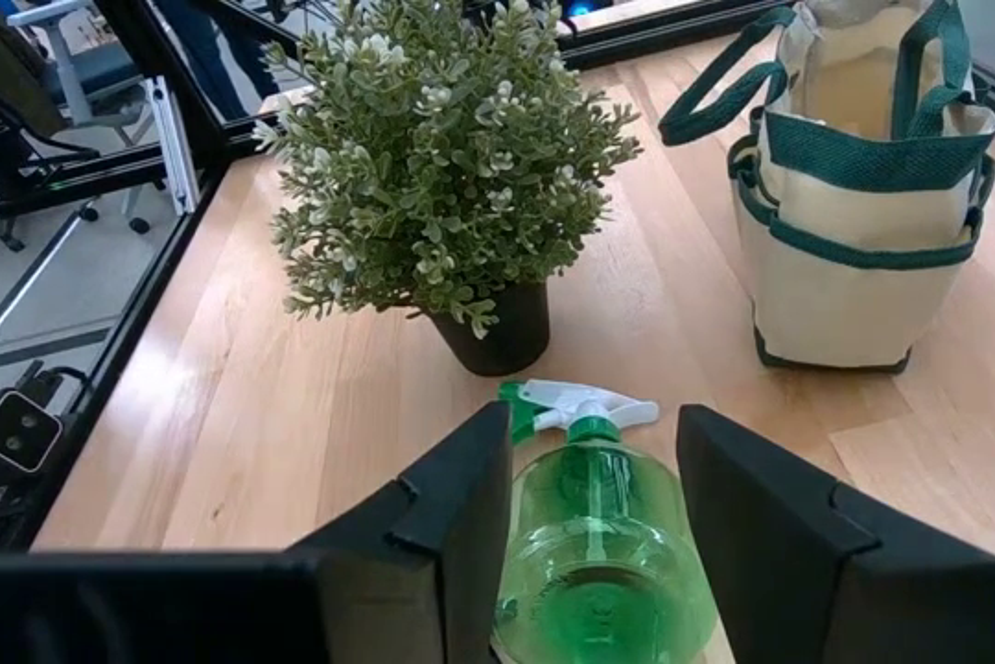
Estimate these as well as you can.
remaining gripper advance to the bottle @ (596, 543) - 7.0 centimeters.
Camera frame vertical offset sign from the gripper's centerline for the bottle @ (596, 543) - Down.
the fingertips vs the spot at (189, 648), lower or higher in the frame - Higher.
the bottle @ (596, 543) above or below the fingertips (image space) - Below.
